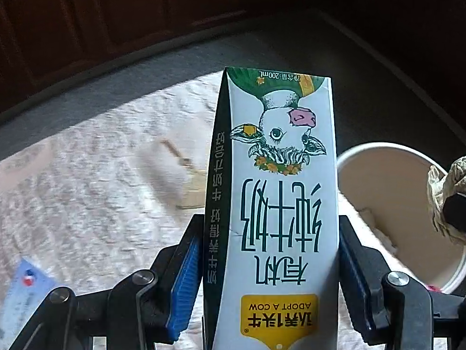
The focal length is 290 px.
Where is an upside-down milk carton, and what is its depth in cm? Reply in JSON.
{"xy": [273, 213], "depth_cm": 10.2}
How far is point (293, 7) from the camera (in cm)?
150.0
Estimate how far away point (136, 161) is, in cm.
30.1
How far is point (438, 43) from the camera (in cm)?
102.4
